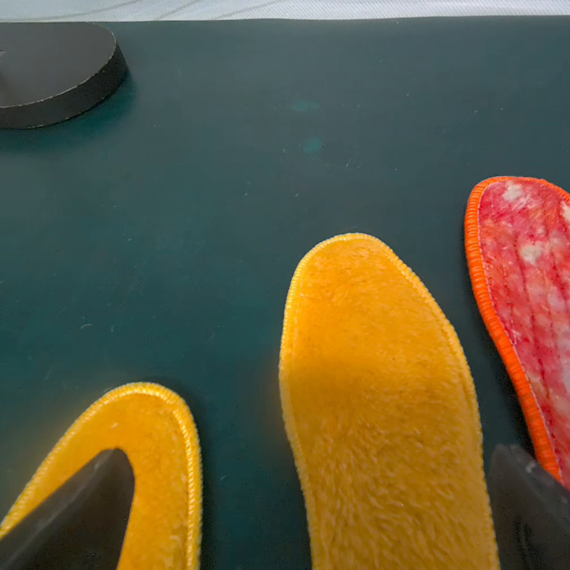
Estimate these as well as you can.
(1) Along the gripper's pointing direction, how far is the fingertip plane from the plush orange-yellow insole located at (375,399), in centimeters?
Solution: 5.8 centimeters.
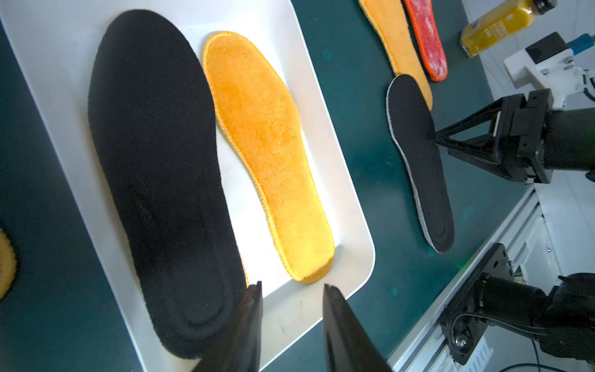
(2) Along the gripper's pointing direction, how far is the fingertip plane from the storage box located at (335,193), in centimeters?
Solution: 12.2 centimeters.
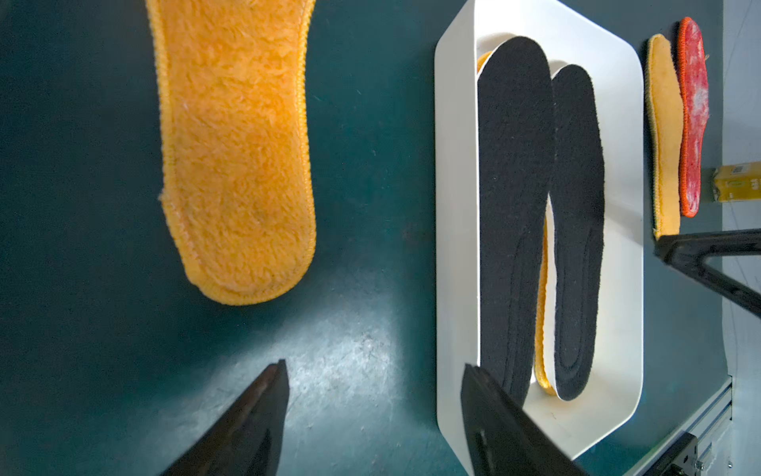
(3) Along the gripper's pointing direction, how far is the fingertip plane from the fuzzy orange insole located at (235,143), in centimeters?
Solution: 5.3 centimeters.
